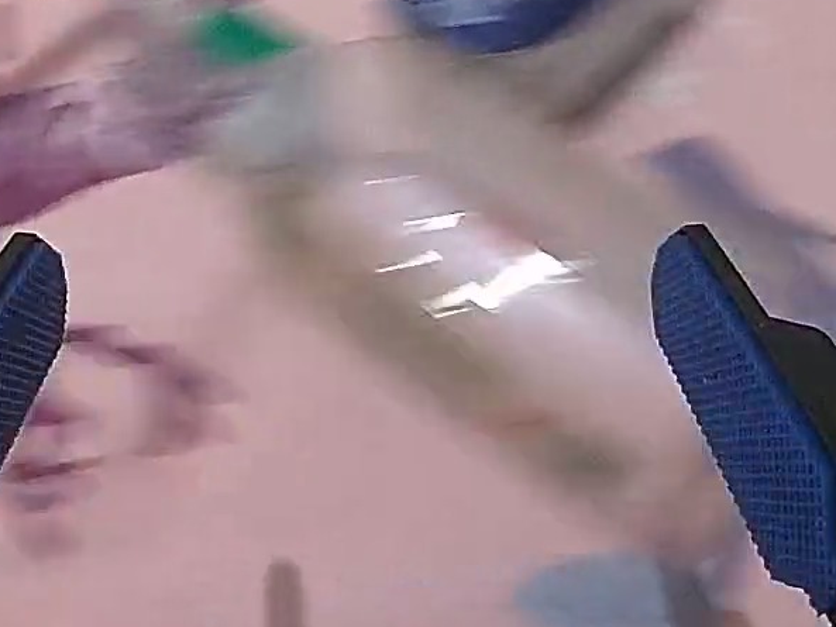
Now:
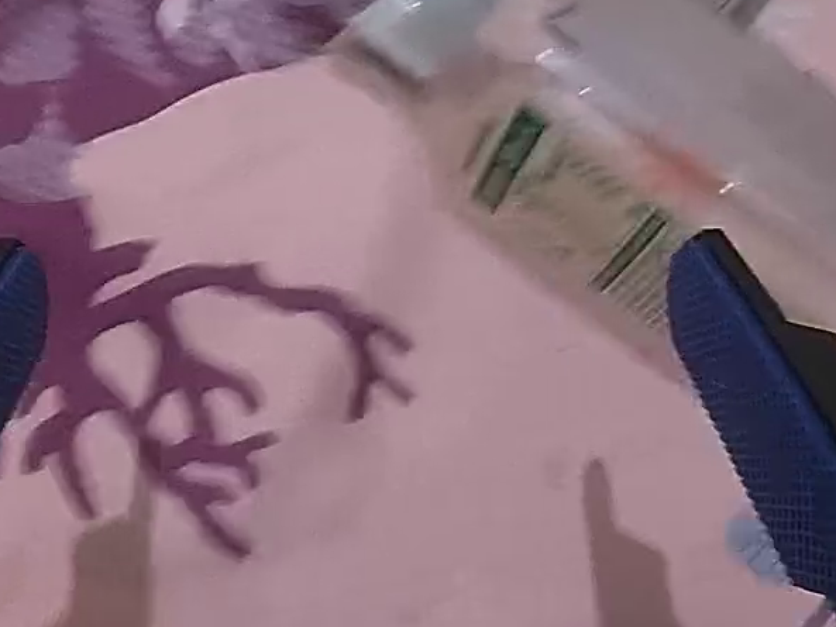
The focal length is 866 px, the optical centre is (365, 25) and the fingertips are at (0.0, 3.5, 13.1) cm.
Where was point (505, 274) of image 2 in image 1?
[314, 338]
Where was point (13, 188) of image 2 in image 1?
out of view
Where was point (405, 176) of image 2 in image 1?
[244, 253]
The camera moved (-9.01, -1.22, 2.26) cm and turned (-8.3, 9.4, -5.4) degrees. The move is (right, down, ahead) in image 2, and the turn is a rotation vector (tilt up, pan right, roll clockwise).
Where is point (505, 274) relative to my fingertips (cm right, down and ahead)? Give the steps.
Same point in image 1: (314, 338)
Lens distortion: small
Corrected for the turn = (314, 338) rotated by (8.3, -9.4, 5.4) degrees = (150, 196)
Disparity in x = 150 - 505 = -355 px
Pixels from centre = 150 - 365 = -215 px
Depth = (focal length · move right - pixels from centre · move ahead) / disparity = (866 · (-9.01) - (-215) · 2.26) / (-355) = (-7802.66 - (-485.9)) / (-355) = -7316.76 / (-355) = 20.6 cm
Right of the camera ≈ 3.5 cm
Down from the camera ≈ 6.2 cm
Offset = (right, down, depth) - fingertips = (3.5, 6.2, 20.6) - (0.0, 3.5, 13.1) = (3.5, 2.7, 7.5) cm
Between the fingers? no
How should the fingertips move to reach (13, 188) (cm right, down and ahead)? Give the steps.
Same point in image 1: out of view, so can't triangulate
Depth ≈ 19.8 cm
Right of the camera ≈ -8.7 cm
Down from the camera ≈ 4.0 cm
Offset = (right, down, depth) - fingertips = (-8.7, 4.0, 19.8) - (0.0, 3.5, 13.1) = (-8.7, 0.5, 6.7) cm
Between the fingers? no
